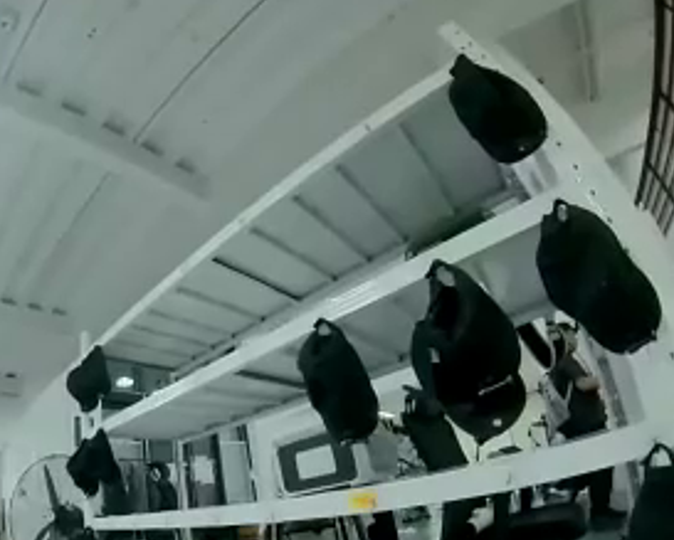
- Tell me which of the spot at pixel [250, 484] and the spot at pixel [122, 129] is more distant from the lens.
= spot at pixel [250, 484]
- Find which of the spot at pixel [203, 479] and the spot at pixel [482, 526] lies farther from the camera.
= spot at pixel [203, 479]
- Can you measure the spot at pixel [203, 479] to the spot at pixel [122, 129]? (in meters)
= 5.46
- Need to know the nearer one: the spot at pixel [512, 200] or the spot at pixel [233, 459].
= spot at pixel [512, 200]
- What distance is the spot at pixel [38, 388] from the camera at? (in meters)
= 3.55
- I want to know how far the spot at pixel [512, 200] is from the spot at pixel [38, 388]. (in meters)
= 5.10
